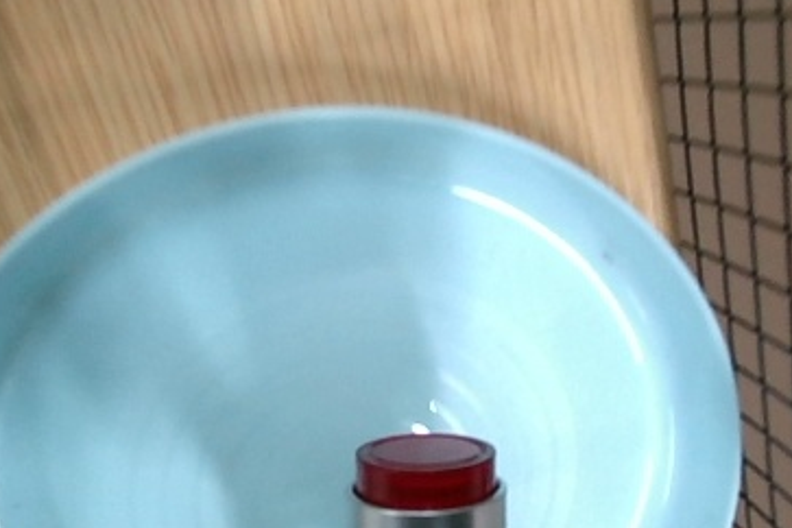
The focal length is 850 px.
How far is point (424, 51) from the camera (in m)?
0.174
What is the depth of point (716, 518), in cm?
20.9
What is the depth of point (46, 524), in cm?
18.6
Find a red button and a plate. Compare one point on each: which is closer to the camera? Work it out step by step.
Red button: pixel (406, 474), depth ≈ 13.2 cm
Plate: pixel (145, 400), depth ≈ 18.4 cm
Compare the depths: 13.2 < 18.4
Closer: red button
